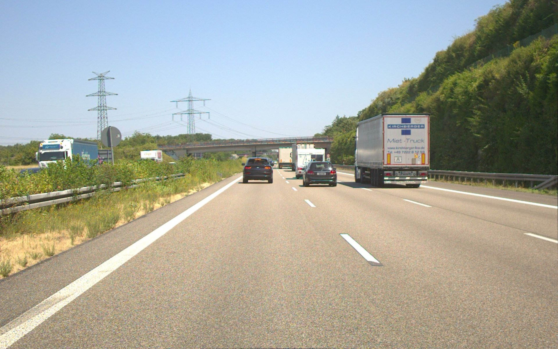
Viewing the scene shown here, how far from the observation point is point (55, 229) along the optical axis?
19998mm

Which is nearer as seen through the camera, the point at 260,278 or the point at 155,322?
the point at 155,322

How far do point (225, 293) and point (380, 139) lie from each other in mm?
47903

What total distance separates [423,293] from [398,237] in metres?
7.92

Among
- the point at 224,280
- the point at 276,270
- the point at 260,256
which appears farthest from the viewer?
the point at 260,256

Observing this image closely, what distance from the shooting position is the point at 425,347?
321 inches

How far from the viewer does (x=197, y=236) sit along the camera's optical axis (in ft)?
65.2

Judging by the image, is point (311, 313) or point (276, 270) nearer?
point (311, 313)

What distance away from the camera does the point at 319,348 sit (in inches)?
319

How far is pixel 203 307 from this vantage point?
10.4 meters

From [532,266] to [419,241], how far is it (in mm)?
4452

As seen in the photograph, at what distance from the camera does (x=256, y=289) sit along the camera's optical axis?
463 inches

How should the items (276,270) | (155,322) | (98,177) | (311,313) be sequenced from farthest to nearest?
(98,177) > (276,270) > (311,313) > (155,322)

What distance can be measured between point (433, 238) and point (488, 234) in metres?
1.47

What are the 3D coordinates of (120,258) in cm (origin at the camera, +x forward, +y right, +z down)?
(1530, -241, 133)

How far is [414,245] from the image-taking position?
17.7 m

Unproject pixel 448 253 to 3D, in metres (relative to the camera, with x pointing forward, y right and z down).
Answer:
(16.24, 2.80, 1.34)

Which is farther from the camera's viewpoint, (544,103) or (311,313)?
(544,103)

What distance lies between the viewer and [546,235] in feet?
64.7

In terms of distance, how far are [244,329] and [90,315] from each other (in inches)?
68.7

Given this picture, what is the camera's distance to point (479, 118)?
235 ft

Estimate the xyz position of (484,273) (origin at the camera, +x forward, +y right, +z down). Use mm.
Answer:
(13478, 2801, 1382)

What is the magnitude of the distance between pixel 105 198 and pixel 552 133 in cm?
3448
